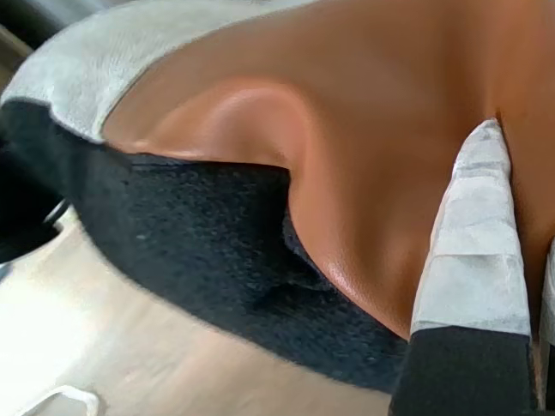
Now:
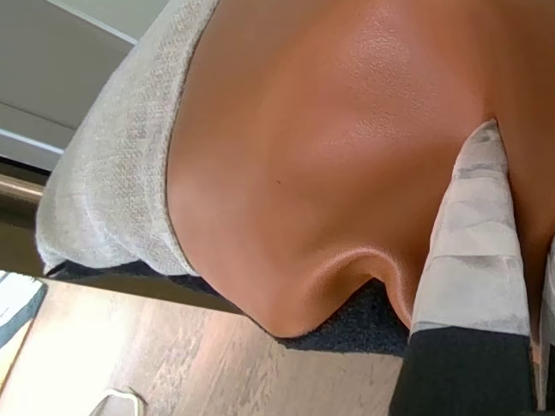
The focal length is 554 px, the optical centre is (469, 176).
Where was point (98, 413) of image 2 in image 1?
[40, 409]
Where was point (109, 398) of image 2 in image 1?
[58, 396]
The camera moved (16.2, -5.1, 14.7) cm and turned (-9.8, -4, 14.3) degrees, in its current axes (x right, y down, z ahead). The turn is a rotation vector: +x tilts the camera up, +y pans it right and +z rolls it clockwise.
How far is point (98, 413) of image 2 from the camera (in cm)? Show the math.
Match in image 1: (40, 409)
Lens distortion: too large to triangulate
Estimated depth ≈ 183.2 cm
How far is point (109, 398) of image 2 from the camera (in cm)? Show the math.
Match in image 1: (58, 396)
Lens distortion: too large to triangulate
Estimated depth ≈ 180.3 cm
